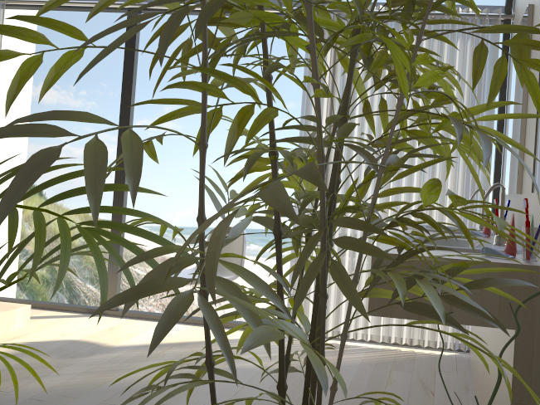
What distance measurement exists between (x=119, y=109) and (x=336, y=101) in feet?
35.6

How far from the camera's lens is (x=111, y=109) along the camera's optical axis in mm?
14734

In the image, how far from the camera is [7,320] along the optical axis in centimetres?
432

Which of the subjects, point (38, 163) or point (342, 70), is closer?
point (38, 163)

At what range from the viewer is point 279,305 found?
798 mm

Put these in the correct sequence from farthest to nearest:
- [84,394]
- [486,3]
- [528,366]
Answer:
1. [486,3]
2. [84,394]
3. [528,366]

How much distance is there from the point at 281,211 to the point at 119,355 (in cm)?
352

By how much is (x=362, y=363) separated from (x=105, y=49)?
358 cm

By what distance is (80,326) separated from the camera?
15.1 feet

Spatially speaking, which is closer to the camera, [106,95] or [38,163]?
[38,163]

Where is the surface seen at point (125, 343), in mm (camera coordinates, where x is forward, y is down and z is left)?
(4232, 787, 806)

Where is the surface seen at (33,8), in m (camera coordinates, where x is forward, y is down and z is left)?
(5.19, -1.35, 1.64)

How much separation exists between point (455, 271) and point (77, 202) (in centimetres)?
1424

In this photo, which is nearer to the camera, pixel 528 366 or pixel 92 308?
pixel 528 366

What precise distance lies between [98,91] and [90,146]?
1442 cm

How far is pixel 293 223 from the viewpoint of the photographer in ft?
3.53

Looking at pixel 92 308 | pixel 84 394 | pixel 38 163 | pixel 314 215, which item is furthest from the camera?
pixel 92 308

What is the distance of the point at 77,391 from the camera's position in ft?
10.7

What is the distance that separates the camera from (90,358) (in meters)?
3.85

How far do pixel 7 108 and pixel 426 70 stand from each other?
0.66m

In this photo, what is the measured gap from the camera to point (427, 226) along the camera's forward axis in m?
3.92

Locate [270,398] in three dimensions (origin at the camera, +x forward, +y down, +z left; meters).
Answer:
(3.29, 0.86, 0.00)

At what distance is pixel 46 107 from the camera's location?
14.3 m
